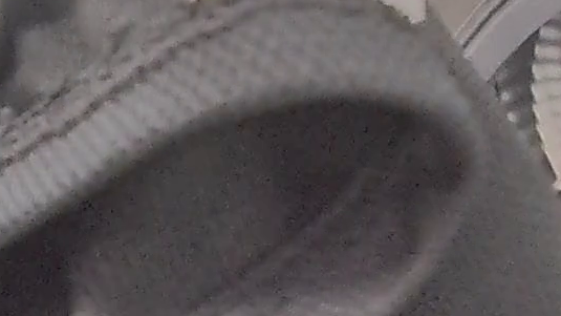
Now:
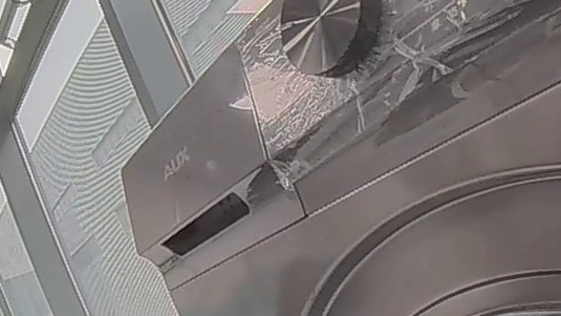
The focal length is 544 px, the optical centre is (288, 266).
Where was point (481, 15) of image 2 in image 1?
out of view
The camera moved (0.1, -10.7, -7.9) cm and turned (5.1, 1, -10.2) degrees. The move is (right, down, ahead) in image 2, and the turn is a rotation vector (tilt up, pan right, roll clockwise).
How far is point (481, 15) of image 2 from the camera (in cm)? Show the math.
Same point in image 1: out of view, so can't triangulate
Depth ~ 20.1 cm
